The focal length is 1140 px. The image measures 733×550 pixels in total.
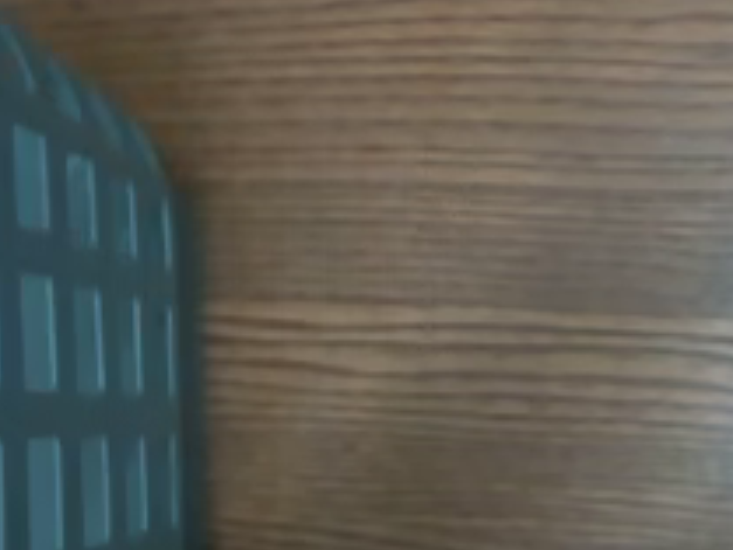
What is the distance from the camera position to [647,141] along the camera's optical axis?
35.3 centimetres

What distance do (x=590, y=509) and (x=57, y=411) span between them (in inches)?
6.18

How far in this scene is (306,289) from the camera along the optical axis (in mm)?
384

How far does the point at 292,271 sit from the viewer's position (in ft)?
1.268

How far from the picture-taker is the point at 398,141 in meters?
0.380

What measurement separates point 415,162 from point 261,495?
0.386 feet

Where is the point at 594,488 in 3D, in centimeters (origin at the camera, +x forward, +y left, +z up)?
(34.6, -7.0, -6.6)

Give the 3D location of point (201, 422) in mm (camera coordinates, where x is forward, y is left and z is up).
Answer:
(383, 50, -47)

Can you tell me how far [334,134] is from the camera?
1.270 ft

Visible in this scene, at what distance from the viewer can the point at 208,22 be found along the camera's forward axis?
1.333 feet

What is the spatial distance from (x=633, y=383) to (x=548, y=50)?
0.111m

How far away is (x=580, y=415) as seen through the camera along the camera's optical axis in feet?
1.149

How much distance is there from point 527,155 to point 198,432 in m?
0.135

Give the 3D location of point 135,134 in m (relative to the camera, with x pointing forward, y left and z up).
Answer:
(0.349, 0.062, 0.039)

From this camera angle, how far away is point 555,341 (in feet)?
1.166

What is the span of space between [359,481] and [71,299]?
4.74 inches

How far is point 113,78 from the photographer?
16.32 inches

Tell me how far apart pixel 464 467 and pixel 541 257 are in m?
0.071
